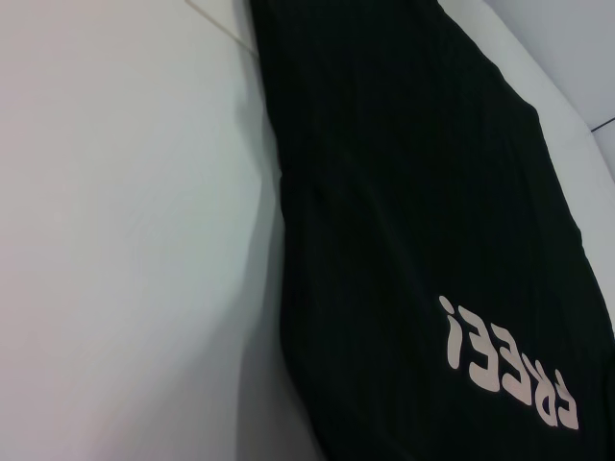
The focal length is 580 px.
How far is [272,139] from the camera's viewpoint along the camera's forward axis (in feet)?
1.020

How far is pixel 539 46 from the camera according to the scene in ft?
3.297

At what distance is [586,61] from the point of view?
1.020 meters

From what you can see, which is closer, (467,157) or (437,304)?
(437,304)

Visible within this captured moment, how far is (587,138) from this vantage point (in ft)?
3.471

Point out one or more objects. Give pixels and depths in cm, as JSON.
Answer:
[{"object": "shirt", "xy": [423, 192], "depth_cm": 41.5}]

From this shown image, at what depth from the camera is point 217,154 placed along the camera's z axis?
0.889ft

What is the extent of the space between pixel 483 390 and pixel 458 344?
0.030 metres

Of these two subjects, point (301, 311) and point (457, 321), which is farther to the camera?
point (457, 321)

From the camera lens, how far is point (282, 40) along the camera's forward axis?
0.343 m

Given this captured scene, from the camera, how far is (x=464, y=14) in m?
0.784

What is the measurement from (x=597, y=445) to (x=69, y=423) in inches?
16.14

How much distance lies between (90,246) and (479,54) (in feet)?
2.019

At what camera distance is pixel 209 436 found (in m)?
0.198

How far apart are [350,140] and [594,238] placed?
521mm

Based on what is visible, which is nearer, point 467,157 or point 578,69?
point 467,157

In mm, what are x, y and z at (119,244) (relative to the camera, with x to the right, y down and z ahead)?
(-64, 4, 207)

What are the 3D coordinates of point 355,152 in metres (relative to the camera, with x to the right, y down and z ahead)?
(0.034, -0.051, 0.364)
